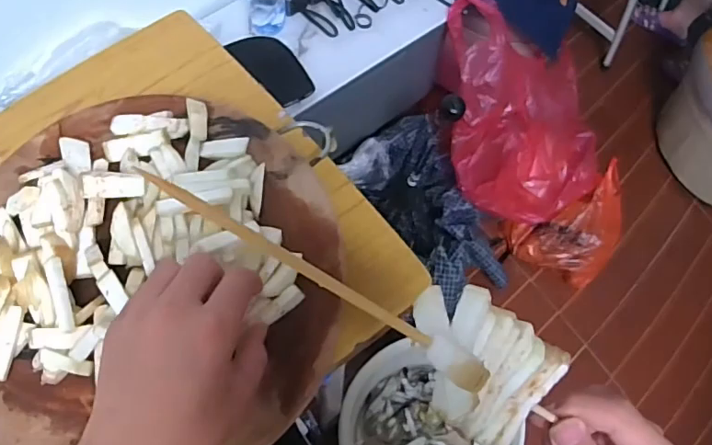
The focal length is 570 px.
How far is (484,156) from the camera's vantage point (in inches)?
43.72

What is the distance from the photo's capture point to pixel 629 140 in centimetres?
156.8

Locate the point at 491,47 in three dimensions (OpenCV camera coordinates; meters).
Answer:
(0.271, -0.327, 1.030)

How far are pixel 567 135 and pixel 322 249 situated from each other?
40.83 inches

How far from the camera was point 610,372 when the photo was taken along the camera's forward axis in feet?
4.084

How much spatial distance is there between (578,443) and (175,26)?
521 millimetres

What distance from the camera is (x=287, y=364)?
14.29 inches

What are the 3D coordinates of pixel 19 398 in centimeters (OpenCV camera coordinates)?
(-22.8, 12.4, 32.8)

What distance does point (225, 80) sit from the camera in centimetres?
51.3

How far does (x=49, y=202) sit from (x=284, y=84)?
0.642 meters

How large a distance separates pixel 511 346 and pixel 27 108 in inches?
19.83

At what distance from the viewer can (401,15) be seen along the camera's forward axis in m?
1.071

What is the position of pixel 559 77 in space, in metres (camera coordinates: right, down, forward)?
(0.509, -0.343, 1.287)

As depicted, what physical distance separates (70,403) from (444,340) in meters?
0.267

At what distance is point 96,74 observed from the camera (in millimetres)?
516

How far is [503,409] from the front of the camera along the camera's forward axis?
0.245 meters

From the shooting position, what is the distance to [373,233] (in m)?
0.454
